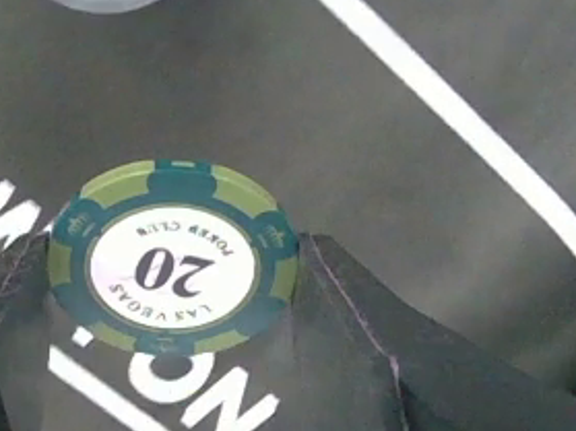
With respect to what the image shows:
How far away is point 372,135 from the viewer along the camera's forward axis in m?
0.229

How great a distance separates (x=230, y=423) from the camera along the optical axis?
0.876 ft

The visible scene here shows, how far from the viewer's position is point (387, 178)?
23.4 centimetres

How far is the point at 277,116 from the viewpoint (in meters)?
0.224

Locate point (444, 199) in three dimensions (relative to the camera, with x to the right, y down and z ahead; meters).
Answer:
(0.040, -0.005, 0.239)

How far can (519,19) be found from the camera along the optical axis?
0.715ft

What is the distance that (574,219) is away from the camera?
24.4 centimetres

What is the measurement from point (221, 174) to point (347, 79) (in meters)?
0.096

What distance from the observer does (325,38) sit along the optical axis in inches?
8.49

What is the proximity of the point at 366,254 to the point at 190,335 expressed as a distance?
10.1 centimetres

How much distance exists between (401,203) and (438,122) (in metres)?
0.024

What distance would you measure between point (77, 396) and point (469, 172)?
0.415 ft

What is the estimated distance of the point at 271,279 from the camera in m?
0.144

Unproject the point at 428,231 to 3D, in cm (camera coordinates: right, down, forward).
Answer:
(3.6, 0.4, 24.3)

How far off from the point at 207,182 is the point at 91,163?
0.335ft

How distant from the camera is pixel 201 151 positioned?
227 millimetres

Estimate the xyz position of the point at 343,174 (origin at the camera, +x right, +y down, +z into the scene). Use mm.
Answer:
(14, -11, 233)
